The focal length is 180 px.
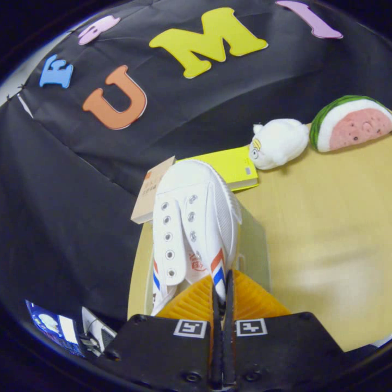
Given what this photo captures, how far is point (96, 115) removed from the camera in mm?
683

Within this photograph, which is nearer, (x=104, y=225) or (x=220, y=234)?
(x=220, y=234)

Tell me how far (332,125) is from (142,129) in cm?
75.2

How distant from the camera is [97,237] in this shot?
34.68 inches

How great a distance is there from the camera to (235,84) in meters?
0.538

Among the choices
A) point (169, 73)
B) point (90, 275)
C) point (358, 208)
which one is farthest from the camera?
point (90, 275)

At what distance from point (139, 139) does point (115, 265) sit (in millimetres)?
826

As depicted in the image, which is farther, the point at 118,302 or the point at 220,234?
the point at 118,302

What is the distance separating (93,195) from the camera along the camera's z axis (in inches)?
35.52

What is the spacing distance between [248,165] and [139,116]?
0.558 m

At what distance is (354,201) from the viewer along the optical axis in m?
0.269

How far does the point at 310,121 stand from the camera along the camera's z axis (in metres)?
0.579

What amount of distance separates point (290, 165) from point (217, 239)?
17.48 inches

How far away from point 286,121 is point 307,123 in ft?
1.030

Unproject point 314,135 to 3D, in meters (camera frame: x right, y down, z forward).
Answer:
(0.324, -0.202, 0.380)

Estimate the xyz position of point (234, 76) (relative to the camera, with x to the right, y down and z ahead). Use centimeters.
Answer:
(12.1, -53.3, 50.7)

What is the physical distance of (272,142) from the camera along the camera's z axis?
16.56 inches

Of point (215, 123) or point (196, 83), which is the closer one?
point (196, 83)

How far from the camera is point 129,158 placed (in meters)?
0.866

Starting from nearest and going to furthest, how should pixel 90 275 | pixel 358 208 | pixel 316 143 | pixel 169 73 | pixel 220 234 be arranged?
1. pixel 220 234
2. pixel 358 208
3. pixel 316 143
4. pixel 169 73
5. pixel 90 275

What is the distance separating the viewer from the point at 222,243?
132 millimetres

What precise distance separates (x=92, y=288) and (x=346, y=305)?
116.5cm

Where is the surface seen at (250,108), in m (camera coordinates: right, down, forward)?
(0.206, -0.412, 0.605)
